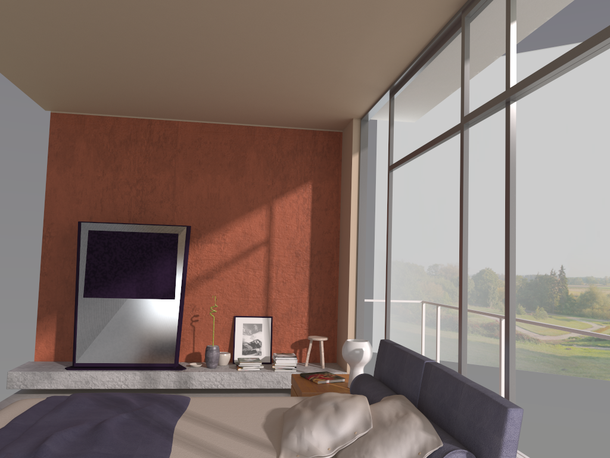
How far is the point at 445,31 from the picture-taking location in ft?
12.3

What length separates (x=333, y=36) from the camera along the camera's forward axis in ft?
13.0

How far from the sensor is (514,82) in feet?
9.55

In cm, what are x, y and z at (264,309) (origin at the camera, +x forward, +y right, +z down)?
(639, -49, 97)

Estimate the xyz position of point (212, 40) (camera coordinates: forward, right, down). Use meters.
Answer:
(4.09, -0.71, -1.46)

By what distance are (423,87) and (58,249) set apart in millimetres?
4417

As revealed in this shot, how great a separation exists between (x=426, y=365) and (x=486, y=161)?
812 inches

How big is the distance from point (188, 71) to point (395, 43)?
189 centimetres

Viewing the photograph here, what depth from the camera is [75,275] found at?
611cm

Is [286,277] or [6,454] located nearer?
[6,454]

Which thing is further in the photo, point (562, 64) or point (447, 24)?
point (447, 24)

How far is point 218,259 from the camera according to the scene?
6.35m

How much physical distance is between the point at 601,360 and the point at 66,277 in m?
19.3

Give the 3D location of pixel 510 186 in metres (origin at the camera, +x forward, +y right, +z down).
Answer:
(2.87, 1.11, -0.23)

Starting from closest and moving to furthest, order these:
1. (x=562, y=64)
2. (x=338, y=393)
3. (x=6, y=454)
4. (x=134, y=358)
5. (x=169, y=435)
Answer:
(x=6, y=454) → (x=562, y=64) → (x=169, y=435) → (x=338, y=393) → (x=134, y=358)

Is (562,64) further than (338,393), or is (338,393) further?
(338,393)

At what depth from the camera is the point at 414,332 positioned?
75.2ft

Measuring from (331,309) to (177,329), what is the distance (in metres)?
1.87

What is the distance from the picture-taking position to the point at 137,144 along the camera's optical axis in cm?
630

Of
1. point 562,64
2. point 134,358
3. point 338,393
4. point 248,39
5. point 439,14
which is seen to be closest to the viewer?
point 562,64

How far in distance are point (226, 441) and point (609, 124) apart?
21271 millimetres

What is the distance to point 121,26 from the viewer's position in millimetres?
3901

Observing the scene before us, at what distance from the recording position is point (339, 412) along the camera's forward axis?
2511mm
